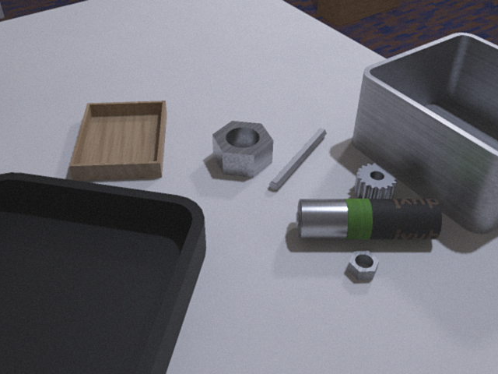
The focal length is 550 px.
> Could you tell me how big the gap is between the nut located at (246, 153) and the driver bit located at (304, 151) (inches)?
0.4
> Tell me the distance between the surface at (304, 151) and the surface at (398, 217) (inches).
3.2
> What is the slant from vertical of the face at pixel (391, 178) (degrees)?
87
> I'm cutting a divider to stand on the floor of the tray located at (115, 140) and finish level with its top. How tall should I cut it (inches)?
0.4
